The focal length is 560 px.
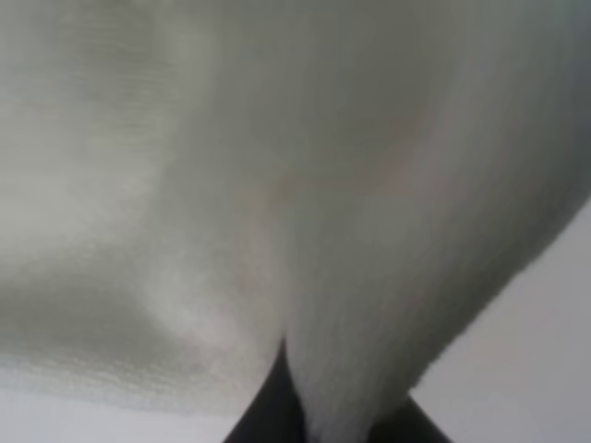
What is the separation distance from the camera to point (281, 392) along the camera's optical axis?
94mm

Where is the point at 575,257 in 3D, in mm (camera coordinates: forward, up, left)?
(155, -9, -75)

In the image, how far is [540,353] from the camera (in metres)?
0.165

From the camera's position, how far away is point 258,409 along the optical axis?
90 mm

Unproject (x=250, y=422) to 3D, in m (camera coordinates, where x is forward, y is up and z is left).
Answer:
(0.086, -0.030, 0.008)

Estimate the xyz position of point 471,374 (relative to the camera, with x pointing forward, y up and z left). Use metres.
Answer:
(0.165, -0.044, -0.050)

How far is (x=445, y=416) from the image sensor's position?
16.9 centimetres

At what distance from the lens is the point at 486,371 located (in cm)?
16.5

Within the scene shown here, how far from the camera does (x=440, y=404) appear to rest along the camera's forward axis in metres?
0.168

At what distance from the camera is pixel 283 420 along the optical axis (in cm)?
8.6

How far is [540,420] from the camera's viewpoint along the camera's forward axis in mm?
174

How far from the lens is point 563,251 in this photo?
0.503ft
